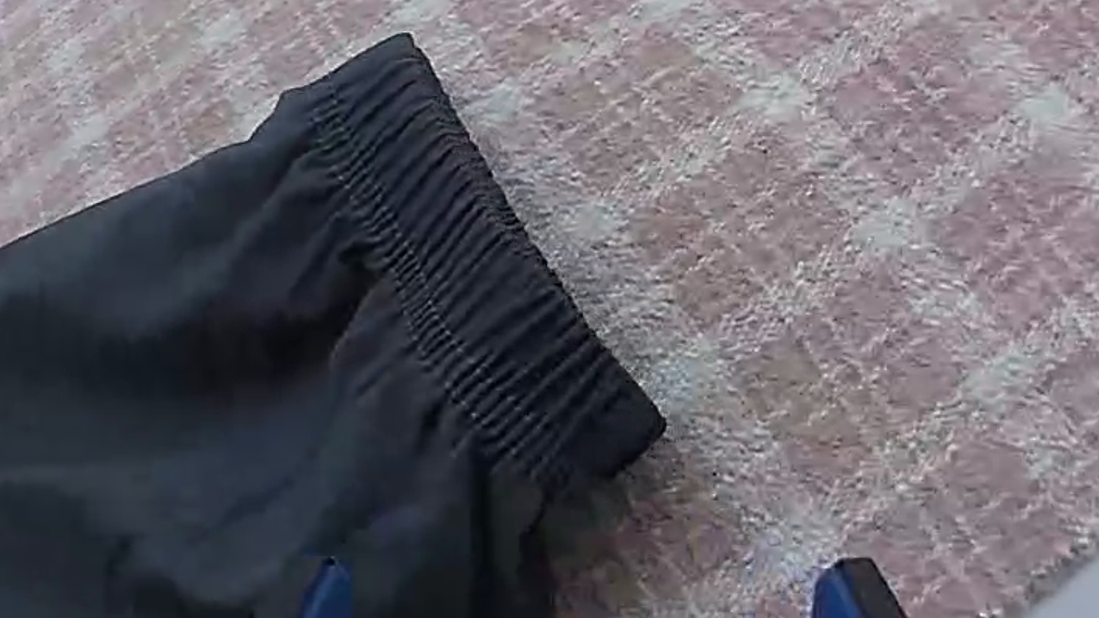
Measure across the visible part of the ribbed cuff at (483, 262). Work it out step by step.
Real span: about 2.8 cm
Opposite edges: (404, 315), (528, 233)
Span in pixels = sqrt((528 - 404)^2 + (315 - 233)^2) = 149 px
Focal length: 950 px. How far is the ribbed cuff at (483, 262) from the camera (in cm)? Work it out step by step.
Depth = focal length * real span / span in pixels = 950 * 2.8 / 149 = 17.9 cm
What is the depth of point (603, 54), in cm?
20.9
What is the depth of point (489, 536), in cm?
16.3
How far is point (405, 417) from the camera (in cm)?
17.2
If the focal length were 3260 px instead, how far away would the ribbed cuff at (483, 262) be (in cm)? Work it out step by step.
Depth = focal length * real span / span in pixels = 3260 * 2.8 / 149 = 61.3 cm
